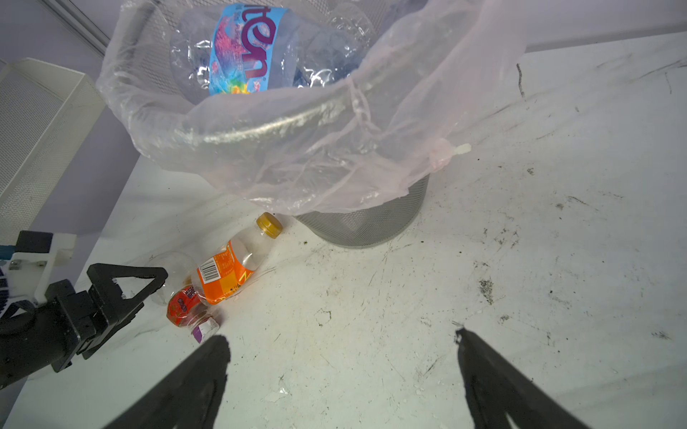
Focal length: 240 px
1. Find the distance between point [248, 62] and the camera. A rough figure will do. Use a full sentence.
From where the picture was taken, point [248, 62] is about 18 centimeters away.
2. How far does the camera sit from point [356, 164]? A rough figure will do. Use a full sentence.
The scene depth at point [356, 164] is 11 centimeters.
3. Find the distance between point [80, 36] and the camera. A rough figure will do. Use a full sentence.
Point [80, 36] sits 53 centimeters from the camera.
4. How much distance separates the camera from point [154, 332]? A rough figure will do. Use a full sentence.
Measured from the camera, point [154, 332] is 40 centimeters away.
